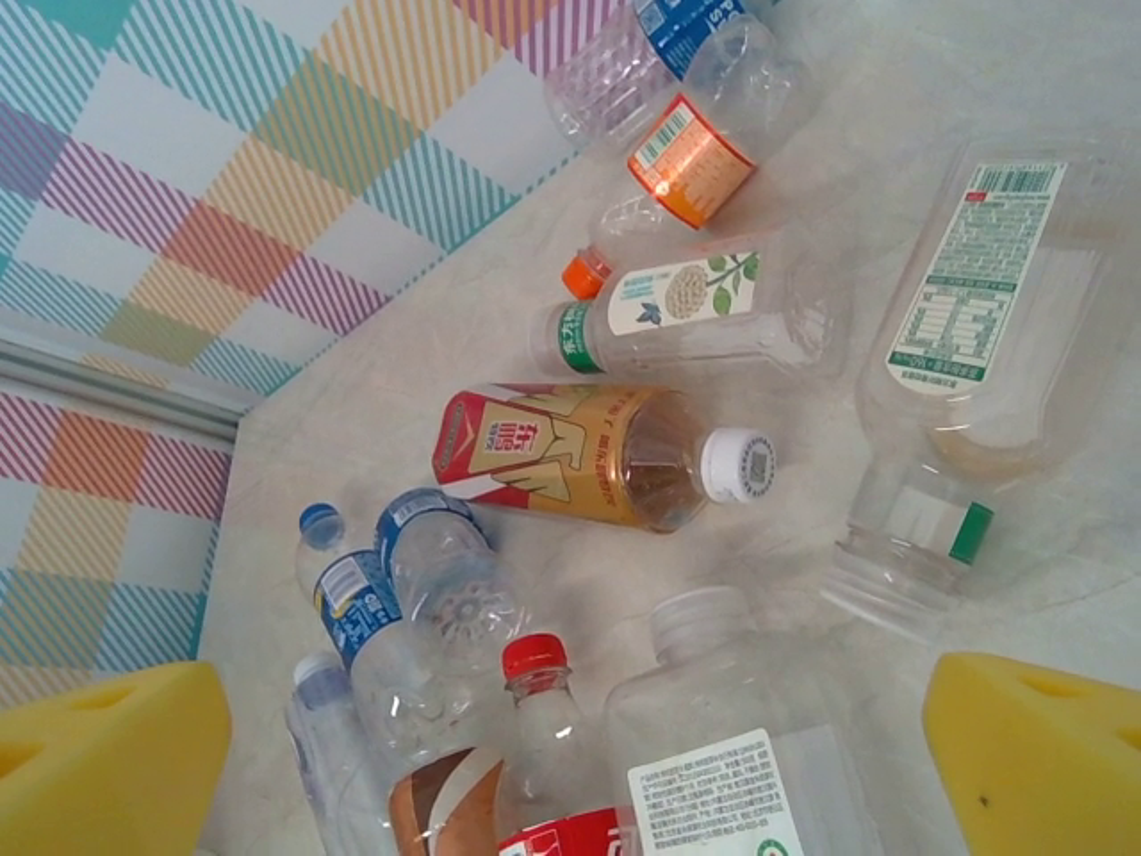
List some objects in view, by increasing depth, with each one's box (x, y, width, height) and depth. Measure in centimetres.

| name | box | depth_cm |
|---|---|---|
| clear plastic bottle | [824, 136, 317, 504] | 20.3 |
| clear plastic bottle | [604, 587, 277, 269] | 23.0 |
| clear plastic bottle | [529, 225, 318, 149] | 27.0 |
| bottle with red cap | [496, 633, 124, 223] | 29.4 |
| clear plastic bottle | [433, 383, 343, 150] | 29.4 |
| clear plastic bottle | [563, 16, 250, 284] | 32.3 |
| clear plastic bottle | [376, 489, 152, 185] | 34.3 |
| bottle with blue label | [296, 503, 150, 255] | 35.3 |
| clear plastic bottle | [285, 654, 116, 202] | 38.7 |
| clear plastic bottle | [544, 0, 228, 153] | 41.7 |

